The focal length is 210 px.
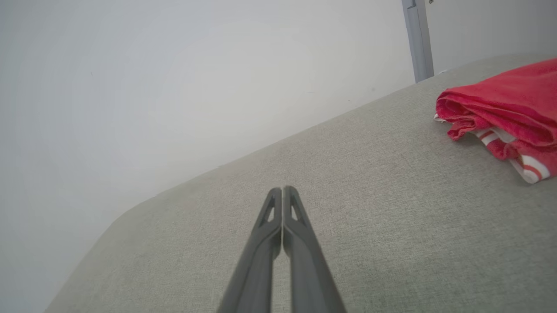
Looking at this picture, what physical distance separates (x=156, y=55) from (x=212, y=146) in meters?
0.294

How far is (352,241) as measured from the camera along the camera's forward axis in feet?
0.678

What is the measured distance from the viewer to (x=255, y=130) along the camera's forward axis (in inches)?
26.26

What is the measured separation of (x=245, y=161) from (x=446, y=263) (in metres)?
0.378

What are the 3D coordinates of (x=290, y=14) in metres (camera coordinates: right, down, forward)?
(0.030, -0.336, 0.506)

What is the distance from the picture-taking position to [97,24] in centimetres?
50.5

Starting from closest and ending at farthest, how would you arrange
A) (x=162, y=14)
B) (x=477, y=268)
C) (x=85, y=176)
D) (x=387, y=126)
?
(x=477, y=268) < (x=387, y=126) < (x=162, y=14) < (x=85, y=176)

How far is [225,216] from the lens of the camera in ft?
1.090

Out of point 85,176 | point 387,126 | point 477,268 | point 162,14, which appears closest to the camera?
point 477,268

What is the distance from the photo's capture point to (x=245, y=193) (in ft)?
1.169

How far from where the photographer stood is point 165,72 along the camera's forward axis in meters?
0.578

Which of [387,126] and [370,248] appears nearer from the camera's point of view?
[370,248]

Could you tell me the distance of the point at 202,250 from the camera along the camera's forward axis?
0.987 ft

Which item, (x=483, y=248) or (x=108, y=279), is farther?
(x=108, y=279)

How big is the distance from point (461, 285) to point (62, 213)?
4.003 feet

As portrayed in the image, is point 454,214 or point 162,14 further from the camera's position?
point 162,14

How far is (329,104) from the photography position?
0.622 metres

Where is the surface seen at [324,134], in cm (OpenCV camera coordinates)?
(8.8, -3.8, 39.9)

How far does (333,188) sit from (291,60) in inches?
16.32

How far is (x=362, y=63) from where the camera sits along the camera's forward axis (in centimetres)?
56.1

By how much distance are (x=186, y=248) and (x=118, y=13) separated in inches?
22.30

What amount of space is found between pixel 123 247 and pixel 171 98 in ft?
1.311

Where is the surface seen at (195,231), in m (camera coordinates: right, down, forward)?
(-0.132, 0.124, 0.341)
